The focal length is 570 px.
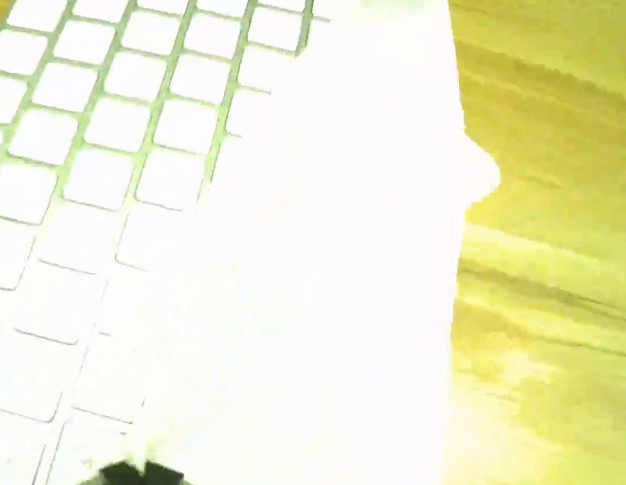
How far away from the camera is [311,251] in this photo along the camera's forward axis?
0.497 ft

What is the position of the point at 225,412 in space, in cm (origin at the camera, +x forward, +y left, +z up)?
(12.7, 1.8, -3.9)

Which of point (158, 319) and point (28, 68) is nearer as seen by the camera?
point (158, 319)

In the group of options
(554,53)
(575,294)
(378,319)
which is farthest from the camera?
(554,53)

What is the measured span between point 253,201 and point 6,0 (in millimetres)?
117

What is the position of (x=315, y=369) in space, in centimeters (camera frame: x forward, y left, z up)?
(13.7, -0.2, -3.0)

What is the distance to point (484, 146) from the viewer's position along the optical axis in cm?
18.9

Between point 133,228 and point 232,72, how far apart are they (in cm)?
6.2

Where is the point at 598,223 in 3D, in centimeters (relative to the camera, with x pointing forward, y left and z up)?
(18.5, -8.6, 0.6)

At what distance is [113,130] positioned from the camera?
0.156 metres

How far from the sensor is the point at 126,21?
17.8 cm

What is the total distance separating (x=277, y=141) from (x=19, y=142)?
0.240 ft

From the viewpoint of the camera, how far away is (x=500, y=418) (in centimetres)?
14.5

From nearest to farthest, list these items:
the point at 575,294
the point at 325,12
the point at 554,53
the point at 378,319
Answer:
the point at 378,319 < the point at 575,294 < the point at 325,12 < the point at 554,53

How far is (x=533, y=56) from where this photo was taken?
8.59 inches

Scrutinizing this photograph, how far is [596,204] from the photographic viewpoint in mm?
189

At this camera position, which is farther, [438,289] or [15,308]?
[438,289]

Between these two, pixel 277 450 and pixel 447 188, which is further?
pixel 447 188

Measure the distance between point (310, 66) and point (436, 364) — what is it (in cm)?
9.7

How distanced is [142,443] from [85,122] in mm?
93

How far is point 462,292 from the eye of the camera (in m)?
0.160

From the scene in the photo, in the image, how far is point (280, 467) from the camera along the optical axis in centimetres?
12.5

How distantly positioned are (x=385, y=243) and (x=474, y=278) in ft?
0.088
